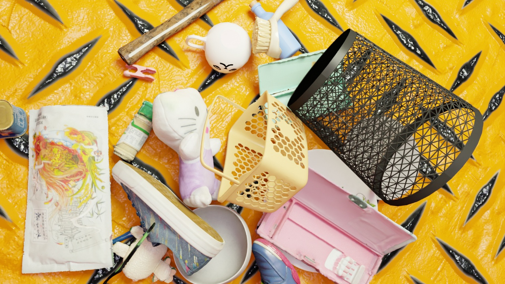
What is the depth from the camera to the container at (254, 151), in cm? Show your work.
Edge pixels: (265, 91), (264, 212)
Real span parallel to the image plane: about 20.1 cm
Span in pixels = sqrt((265 - 264)^2 + (212 - 91)^2) = 121 px
Focal length: about 360 px
Distance = focal length * real span / span in pixels = 360 * 20.1 / 121 = 59.8 cm
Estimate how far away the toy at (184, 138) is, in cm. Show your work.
Edge pixels: (165, 91), (210, 203)
Real span parallel to the image plane: about 20.8 cm
Span in pixels = sqrt((210 - 165)^2 + (203 - 91)^2) = 121 px
Distance = focal length * real span / span in pixels = 360 * 20.8 / 121 = 61.9 cm
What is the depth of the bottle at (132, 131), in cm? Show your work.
Edge pixels: (152, 103), (118, 156)
Real span parallel to the image plane: about 11.1 cm
Span in pixels = sqrt((152 - 118)^2 + (156 - 103)^2) = 63 px
Distance = focal length * real span / span in pixels = 360 * 11.1 / 63 = 63.4 cm
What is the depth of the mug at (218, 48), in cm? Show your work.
Edge pixels: (190, 34), (231, 72)
Real span parallel to the image plane: about 10.4 cm
Span in pixels = sqrt((231 - 190)^2 + (72 - 34)^2) = 56 px
Distance = focal length * real span / span in pixels = 360 * 10.4 / 56 = 66.9 cm
